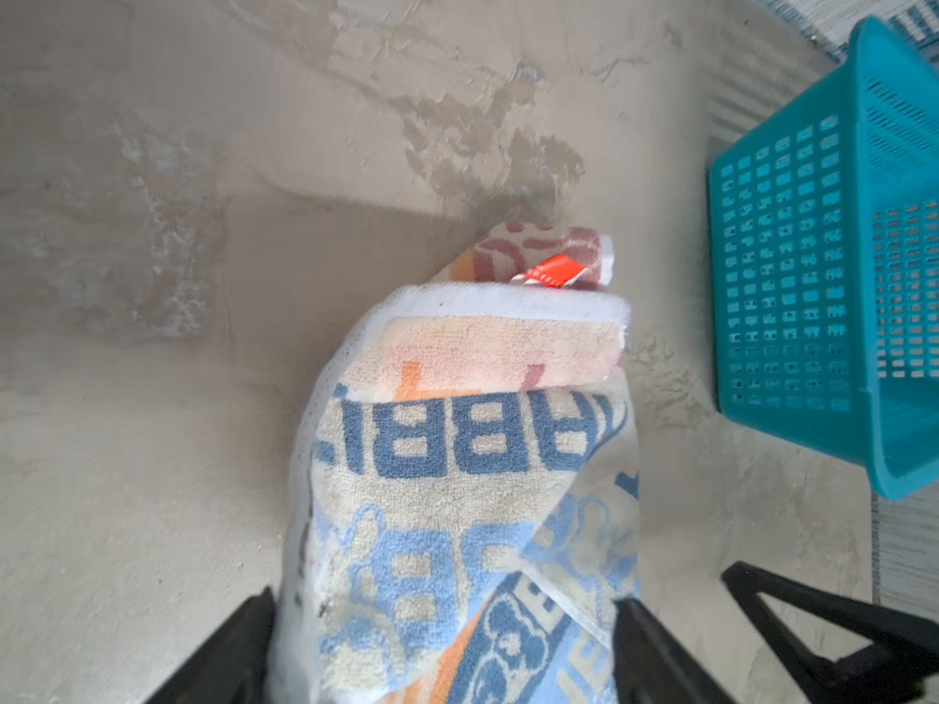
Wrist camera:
If the camera pans steadily, which direction, right or left, keeps the teal basket seen at (x=859, y=204) in view the longest?

Right.

Should the operator aim the camera further right or left to frame the teal basket seen at (x=859, y=204) in the middle?

Right.

